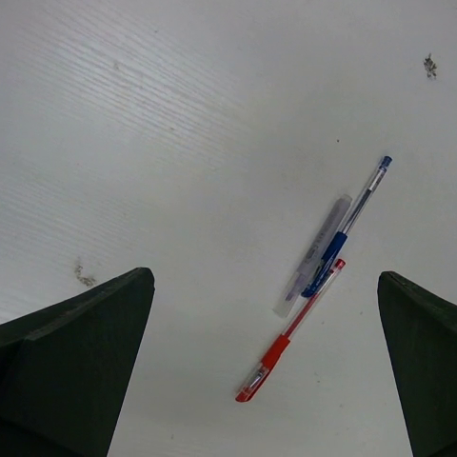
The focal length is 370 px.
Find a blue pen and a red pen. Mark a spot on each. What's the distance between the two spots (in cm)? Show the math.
Blue pen: at (341, 235), depth ≈ 32.8 cm
Red pen: at (254, 381), depth ≈ 31.3 cm
Gap across the image ≈ 14.4 cm
Depth gap = 32.8 - 31.3 = 1.5 cm
Straight-line distance = √(gap across the image² + depth gap²) = √(14.4² + 1.5²) = 14.5 cm
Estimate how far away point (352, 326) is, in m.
0.342
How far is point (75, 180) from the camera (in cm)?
26.6
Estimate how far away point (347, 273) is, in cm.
33.8
